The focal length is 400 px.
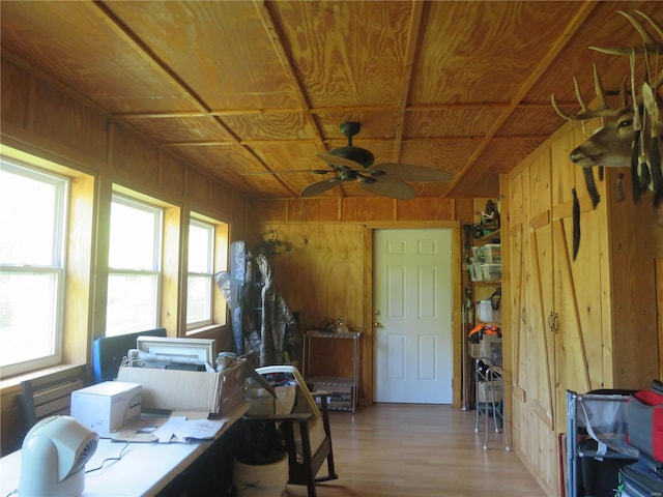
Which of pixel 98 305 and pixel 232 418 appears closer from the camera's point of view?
pixel 232 418

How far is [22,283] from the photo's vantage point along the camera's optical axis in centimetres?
216

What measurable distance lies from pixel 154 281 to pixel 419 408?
10.4ft

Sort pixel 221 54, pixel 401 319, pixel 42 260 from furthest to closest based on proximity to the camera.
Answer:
1. pixel 401 319
2. pixel 42 260
3. pixel 221 54

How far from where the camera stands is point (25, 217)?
218 cm

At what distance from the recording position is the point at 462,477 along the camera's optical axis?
2.96m

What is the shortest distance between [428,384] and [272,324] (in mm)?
2002

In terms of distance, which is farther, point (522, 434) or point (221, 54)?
point (522, 434)

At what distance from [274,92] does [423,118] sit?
956 mm

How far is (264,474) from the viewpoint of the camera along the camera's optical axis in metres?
2.19

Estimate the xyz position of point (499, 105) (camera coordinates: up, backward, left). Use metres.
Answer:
(0.83, -2.30, -0.97)

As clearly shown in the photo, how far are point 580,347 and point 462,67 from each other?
5.61 ft

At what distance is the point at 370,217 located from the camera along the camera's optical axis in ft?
16.1

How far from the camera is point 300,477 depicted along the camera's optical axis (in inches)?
93.6

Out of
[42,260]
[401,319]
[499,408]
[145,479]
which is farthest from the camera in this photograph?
[401,319]

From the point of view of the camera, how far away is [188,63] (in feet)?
6.31

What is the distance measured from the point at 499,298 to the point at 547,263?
1.36 metres

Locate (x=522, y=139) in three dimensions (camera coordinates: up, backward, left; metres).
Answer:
(0.78, -2.83, -1.36)

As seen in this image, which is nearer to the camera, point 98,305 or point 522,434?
point 98,305

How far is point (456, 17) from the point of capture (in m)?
1.56

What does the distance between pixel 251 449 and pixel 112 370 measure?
962 millimetres

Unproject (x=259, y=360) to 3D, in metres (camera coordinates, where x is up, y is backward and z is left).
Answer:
(-1.15, -4.07, 0.74)

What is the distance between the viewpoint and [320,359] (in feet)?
16.0
